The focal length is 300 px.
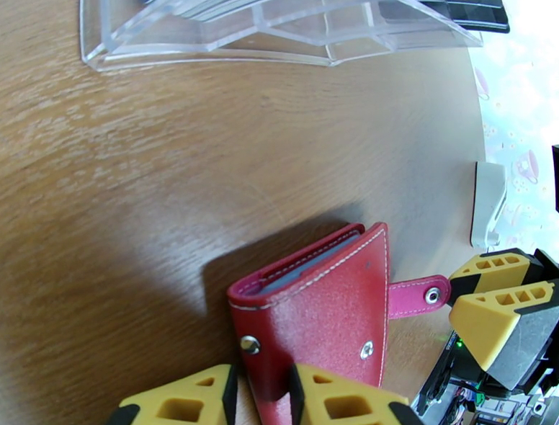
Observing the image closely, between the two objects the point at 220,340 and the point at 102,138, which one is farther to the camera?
the point at 220,340

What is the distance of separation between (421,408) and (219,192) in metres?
0.38

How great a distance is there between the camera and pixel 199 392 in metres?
0.07

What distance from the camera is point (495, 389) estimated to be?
26.0 cm

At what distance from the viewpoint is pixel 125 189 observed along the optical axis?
6.5cm

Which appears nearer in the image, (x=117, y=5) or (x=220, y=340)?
(x=117, y=5)

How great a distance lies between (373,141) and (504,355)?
12.8 cm

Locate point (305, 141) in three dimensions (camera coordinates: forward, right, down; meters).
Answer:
(0.105, 0.009, -0.025)

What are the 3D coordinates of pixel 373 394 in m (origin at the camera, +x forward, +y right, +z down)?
(0.065, 0.025, 0.046)

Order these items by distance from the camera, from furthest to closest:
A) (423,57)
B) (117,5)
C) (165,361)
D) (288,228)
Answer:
(423,57) → (288,228) → (165,361) → (117,5)

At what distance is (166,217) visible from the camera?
2.86 inches

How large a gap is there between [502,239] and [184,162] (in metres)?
0.68

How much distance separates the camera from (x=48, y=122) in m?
0.05

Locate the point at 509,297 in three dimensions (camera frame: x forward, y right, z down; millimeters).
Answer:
(115, 120, 42)

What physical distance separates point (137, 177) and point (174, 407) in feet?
0.20

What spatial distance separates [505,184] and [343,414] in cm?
39.9

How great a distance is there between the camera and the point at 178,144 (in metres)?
0.07

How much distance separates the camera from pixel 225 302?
0.09m

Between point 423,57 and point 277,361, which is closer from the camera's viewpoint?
point 277,361

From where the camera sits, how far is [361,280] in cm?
11.0

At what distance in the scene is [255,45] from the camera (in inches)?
3.38

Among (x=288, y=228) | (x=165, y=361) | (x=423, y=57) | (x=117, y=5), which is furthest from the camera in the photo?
(x=423, y=57)

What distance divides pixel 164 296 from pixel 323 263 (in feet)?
0.16
